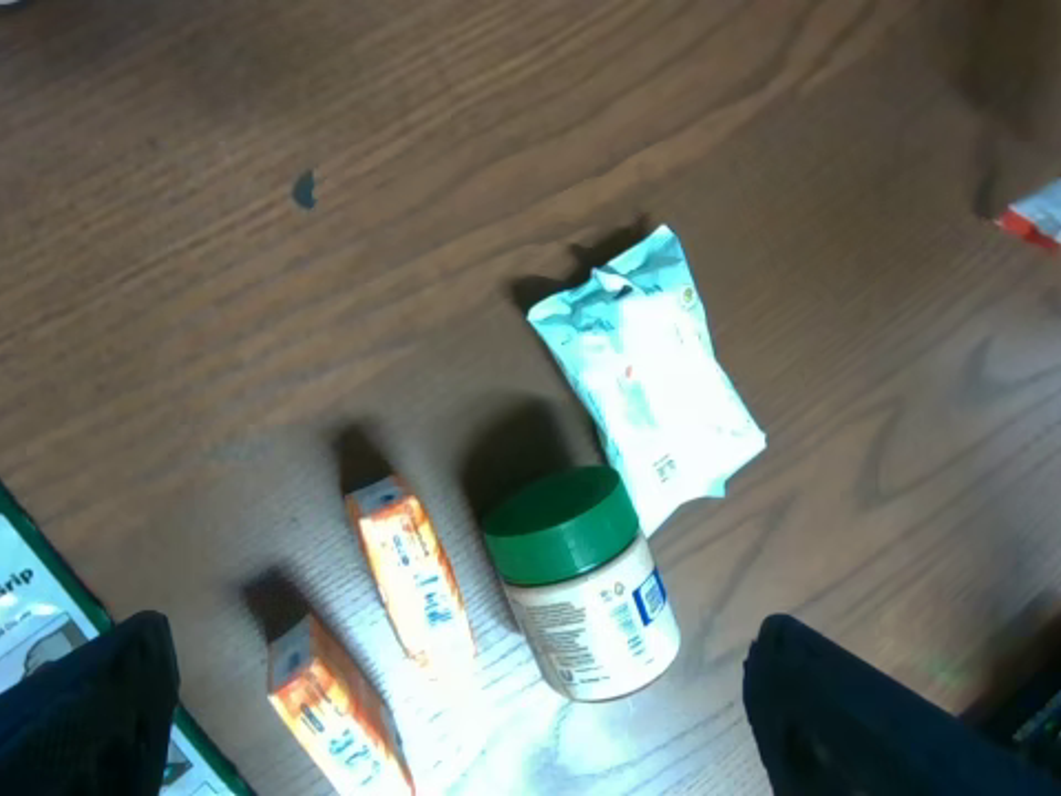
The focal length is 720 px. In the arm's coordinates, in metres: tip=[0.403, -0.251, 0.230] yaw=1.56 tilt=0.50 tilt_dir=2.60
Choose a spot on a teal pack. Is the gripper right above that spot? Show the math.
Teal pack: pixel (624, 332)
Going straight down, the gripper lands at: (310, 458)
Error right in the picture: about 0.137 m
Error up in the picture: about 0.058 m
Picture right, in the arm's axes = (cos(yaw), sin(yaw)) = (cos(1.56), sin(1.56)) = (0.011, 1.000)
Picture up, in the arm's axes = (-sin(yaw), cos(yaw)) = (-1.000, 0.011)
Move = error right * picture right + error up * picture up = 0.137 * (0.011, 1.000) + 0.058 * (-1.000, 0.011) = (-0.056, 0.138) m
New position = tip + move = (0.403, -0.251) + (-0.056, 0.138) = (0.347, -0.113) m
Distance to move = sqrt((-0.056)^2 + 0.138^2) = 0.149 m
Lined up (within 0.02 m)? 0.149 >= 0.02, so no
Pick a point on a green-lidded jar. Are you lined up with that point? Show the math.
Green-lidded jar: pixel (566, 542)
Going straight down, the gripper lands at: (310, 458)
Error right in the picture: about 0.096 m
Error up in the picture: about -0.029 m
Picture right, in the arm's axes = (cos(yaw), sin(yaw)) = (cos(1.56), sin(1.56)) = (0.011, 1.000)
Picture up, in the arm's axes = (-sin(yaw), cos(yaw)) = (-1.000, 0.011)
Move = error right * picture right + error up * picture up = 0.096 * (0.011, 1.000) + (-0.029) * (-1.000, 0.011) = (0.030, 0.096) m
New position = tip + move = (0.403, -0.251) + (0.030, 0.096) = (0.433, -0.155) m
Distance to move = sqrt(0.030^2 + 0.096^2) = 0.101 m
Lined up (within 0.02 m)? 0.101 >= 0.02, so no
